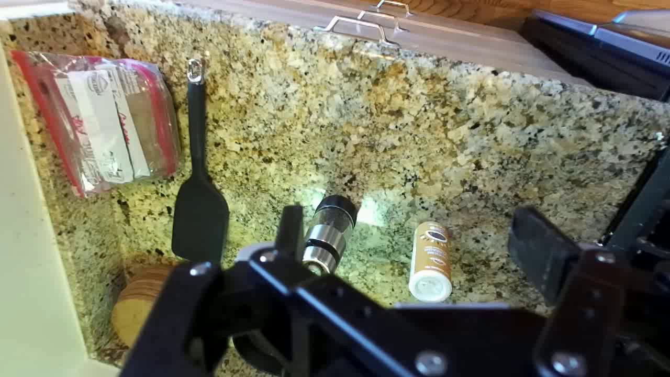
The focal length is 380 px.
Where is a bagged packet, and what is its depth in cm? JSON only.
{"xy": [104, 123], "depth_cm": 49.9}
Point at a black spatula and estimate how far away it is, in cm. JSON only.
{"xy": [198, 209], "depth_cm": 62.4}
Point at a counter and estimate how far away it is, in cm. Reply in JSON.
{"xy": [479, 167], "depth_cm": 49.6}
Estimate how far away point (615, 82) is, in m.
0.552
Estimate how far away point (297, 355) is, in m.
0.101
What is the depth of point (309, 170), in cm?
55.3
